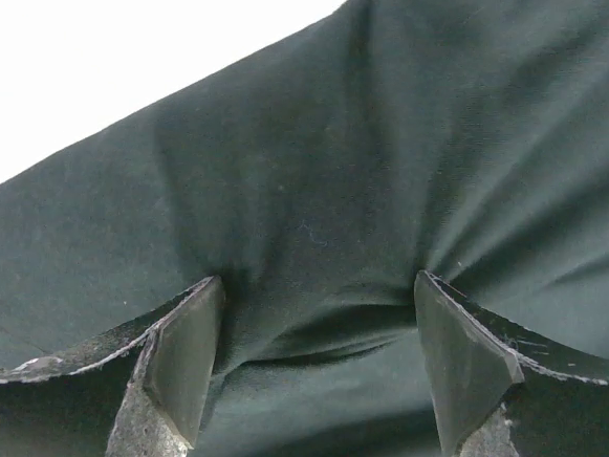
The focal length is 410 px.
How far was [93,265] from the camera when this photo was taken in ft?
0.471

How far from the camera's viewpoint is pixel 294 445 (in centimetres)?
19.1

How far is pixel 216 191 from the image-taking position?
0.134m

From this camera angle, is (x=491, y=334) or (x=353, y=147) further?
(x=353, y=147)

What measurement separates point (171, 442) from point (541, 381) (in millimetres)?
84

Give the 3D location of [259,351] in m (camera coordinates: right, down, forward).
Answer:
(-0.017, 0.046, 0.153)

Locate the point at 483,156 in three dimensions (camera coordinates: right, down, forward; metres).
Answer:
(0.056, -0.022, 0.125)

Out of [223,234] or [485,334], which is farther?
[223,234]

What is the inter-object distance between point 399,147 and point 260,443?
0.149 meters

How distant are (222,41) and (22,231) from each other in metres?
0.092

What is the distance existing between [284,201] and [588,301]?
4.97 inches

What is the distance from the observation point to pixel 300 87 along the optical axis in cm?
11.9

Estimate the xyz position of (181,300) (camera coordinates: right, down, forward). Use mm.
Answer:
(-35, 21, 118)

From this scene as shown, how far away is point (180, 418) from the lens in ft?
0.347

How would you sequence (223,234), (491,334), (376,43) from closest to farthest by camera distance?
(491,334)
(376,43)
(223,234)

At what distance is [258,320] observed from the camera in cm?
14.6

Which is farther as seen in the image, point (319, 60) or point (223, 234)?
point (223, 234)

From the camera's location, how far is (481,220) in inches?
5.32

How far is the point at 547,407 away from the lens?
6.0 cm

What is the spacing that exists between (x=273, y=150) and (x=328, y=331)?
0.227 ft

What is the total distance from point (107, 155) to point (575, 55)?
142 millimetres

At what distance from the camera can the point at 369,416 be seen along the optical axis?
181mm

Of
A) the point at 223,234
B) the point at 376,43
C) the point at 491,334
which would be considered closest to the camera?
the point at 491,334
